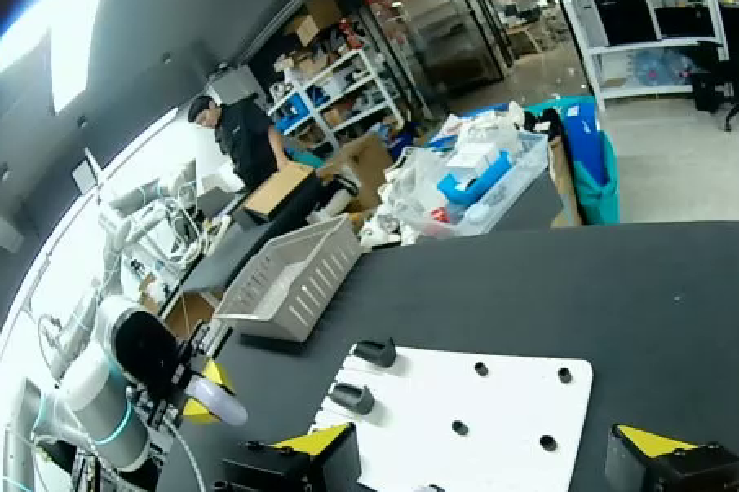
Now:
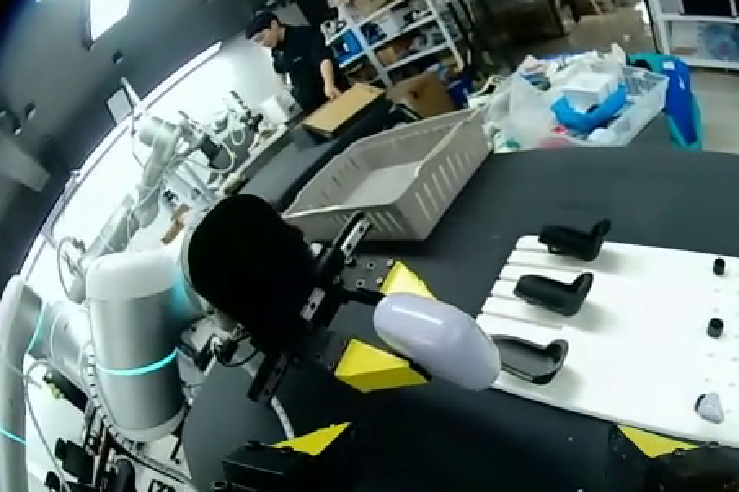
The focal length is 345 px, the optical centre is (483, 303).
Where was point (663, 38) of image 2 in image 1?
[591, 73]
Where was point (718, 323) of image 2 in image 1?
[459, 425]
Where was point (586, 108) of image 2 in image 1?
[467, 182]
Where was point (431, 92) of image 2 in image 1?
[372, 154]
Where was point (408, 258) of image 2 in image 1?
[292, 357]
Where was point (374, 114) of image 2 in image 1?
[304, 194]
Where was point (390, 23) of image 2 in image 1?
[333, 85]
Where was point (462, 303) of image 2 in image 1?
[315, 399]
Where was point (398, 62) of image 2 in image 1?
[343, 123]
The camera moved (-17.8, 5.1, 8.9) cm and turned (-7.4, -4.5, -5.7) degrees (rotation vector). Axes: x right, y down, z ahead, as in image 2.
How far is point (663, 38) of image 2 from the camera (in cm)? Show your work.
Same point in image 1: (591, 73)
Lens distortion: too large to triangulate
Depth by eye ≈ 191.4 cm
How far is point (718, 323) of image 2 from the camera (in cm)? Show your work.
Same point in image 1: (459, 425)
Lens distortion: too large to triangulate
Depth by eye ≈ 20.7 cm
